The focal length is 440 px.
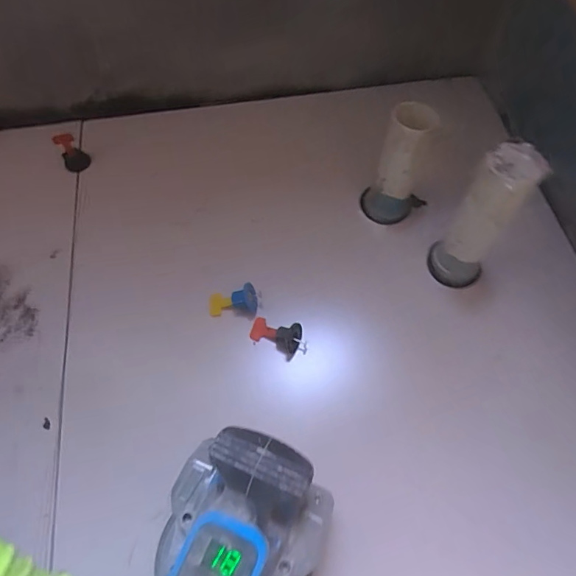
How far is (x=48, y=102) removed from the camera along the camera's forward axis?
56.8cm

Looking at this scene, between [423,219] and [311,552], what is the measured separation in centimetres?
37.8

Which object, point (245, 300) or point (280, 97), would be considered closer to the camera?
point (245, 300)

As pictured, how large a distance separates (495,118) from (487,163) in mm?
329

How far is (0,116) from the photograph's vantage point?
0.59m

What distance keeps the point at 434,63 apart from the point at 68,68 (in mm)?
510

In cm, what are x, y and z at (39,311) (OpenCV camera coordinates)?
(-28.0, 2.6, 49.8)

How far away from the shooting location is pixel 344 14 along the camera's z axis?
53.2cm

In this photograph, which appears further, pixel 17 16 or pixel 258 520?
pixel 17 16

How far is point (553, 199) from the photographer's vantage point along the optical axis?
534 mm

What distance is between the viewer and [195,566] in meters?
0.30

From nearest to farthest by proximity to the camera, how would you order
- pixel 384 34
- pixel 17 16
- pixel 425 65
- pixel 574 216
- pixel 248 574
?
pixel 248 574 → pixel 17 16 → pixel 574 216 → pixel 384 34 → pixel 425 65

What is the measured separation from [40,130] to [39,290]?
0.23m

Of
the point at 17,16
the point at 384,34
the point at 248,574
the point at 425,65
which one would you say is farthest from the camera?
the point at 425,65

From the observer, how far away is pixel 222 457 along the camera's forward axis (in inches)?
12.46

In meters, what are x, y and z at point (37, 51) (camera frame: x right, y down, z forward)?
(-0.275, -0.259, 0.482)

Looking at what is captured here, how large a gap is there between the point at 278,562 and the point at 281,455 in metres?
0.09

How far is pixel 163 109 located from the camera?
2.085 ft

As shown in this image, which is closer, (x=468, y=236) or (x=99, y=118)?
(x=468, y=236)

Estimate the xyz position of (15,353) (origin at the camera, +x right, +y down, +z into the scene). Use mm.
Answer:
(-293, 70, 476)

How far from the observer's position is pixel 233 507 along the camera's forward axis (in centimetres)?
31.9

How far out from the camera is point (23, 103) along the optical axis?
0.56 meters

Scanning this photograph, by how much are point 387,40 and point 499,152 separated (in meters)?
0.32
